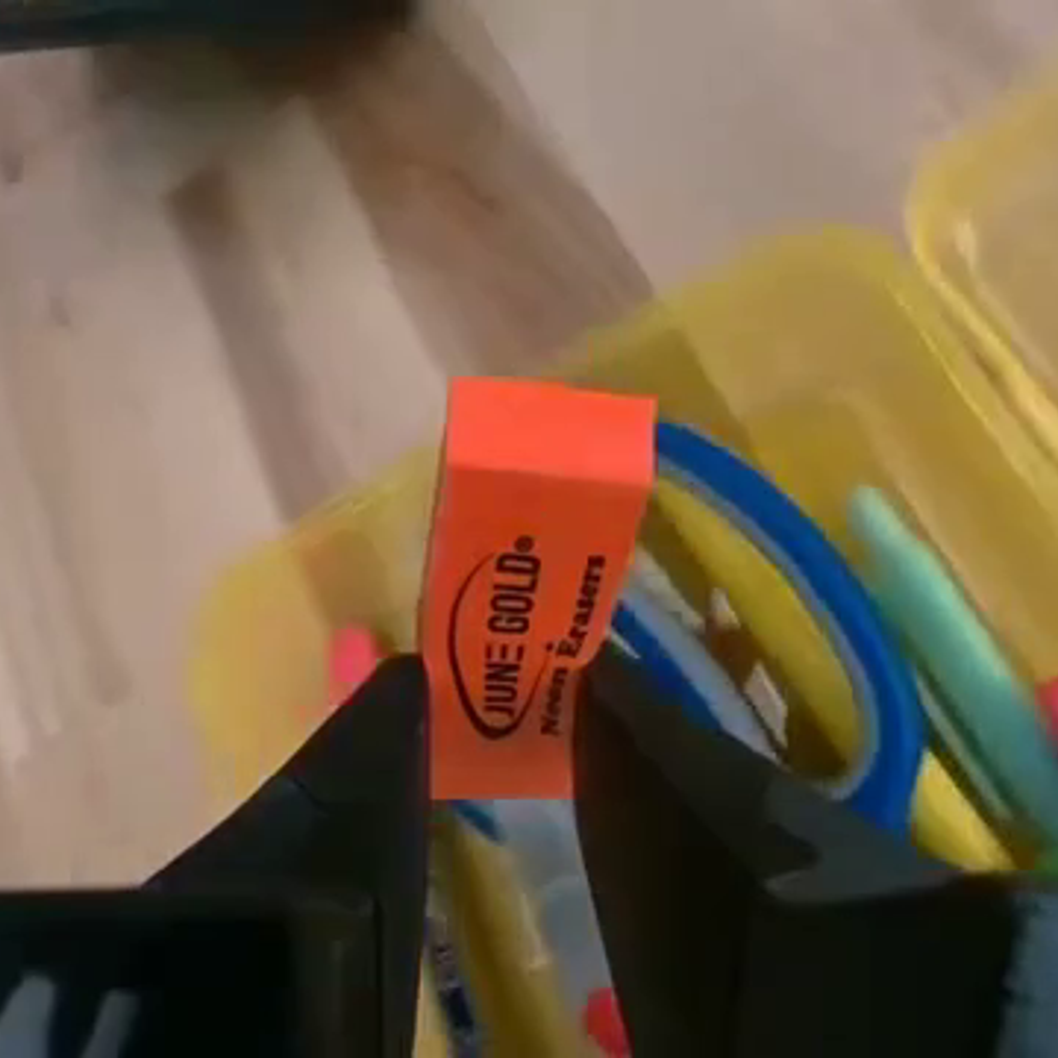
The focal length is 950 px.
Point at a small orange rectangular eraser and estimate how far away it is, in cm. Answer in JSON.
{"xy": [548, 459], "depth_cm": 8.5}
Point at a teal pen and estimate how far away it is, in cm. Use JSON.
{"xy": [991, 709], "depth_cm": 13.1}
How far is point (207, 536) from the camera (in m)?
0.20
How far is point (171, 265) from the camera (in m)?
0.22
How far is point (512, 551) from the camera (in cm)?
8.9
